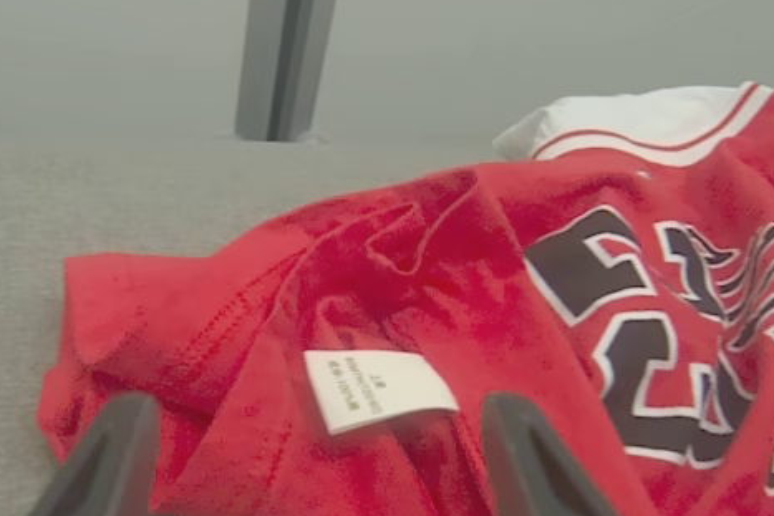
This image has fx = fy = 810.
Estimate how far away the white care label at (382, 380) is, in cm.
19.6
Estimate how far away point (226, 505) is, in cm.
17.1
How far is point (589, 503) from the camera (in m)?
0.08
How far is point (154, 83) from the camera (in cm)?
59.2
